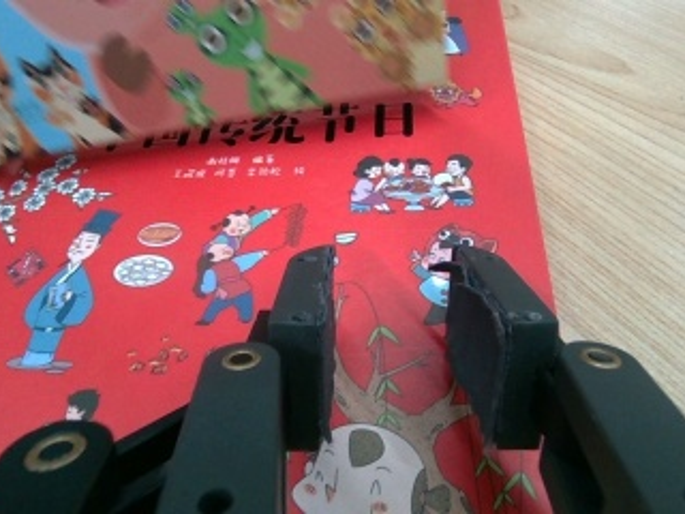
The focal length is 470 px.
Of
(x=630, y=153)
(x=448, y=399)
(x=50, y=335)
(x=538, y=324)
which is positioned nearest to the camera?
(x=538, y=324)

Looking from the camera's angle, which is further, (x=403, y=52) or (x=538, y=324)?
(x=403, y=52)

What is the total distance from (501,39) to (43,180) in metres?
0.165

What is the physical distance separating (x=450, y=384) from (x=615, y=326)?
5.0cm

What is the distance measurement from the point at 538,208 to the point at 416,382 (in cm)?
7.0

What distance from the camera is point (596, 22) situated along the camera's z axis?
0.592 feet

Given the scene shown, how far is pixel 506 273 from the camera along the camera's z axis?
7.9 centimetres

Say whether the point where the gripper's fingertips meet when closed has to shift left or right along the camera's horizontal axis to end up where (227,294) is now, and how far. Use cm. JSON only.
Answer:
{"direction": "left", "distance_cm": 4.2}

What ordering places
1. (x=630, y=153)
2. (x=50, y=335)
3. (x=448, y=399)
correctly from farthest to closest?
(x=630, y=153) → (x=50, y=335) → (x=448, y=399)

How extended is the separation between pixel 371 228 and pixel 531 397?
0.230 feet

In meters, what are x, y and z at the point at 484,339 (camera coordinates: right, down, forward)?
(0.023, 0.013, 0.073)

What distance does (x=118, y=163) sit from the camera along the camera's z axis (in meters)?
0.155

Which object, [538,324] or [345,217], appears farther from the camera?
[345,217]

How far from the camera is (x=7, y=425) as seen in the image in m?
0.113

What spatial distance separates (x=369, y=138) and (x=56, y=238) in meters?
0.100

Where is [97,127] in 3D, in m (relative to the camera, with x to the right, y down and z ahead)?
(-0.077, -0.041, 0.148)

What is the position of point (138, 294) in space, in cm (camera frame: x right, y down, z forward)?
(-5.6, 1.0, 12.7)

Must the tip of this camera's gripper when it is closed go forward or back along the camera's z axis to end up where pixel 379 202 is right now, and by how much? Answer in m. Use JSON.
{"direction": "forward", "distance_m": 0.022}

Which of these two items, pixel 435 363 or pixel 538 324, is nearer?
pixel 538 324

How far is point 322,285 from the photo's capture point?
0.081m

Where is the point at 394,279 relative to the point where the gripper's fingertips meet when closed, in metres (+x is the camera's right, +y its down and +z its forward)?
(0.002, -0.003, 0.009)

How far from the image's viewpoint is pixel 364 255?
12.5 centimetres

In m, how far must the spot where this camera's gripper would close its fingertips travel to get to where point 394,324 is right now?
0.008

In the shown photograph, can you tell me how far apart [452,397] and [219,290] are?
6.6 centimetres

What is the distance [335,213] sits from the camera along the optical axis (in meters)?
0.134

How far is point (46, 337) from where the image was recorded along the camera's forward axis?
0.124 meters

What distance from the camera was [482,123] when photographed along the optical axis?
5.71 inches
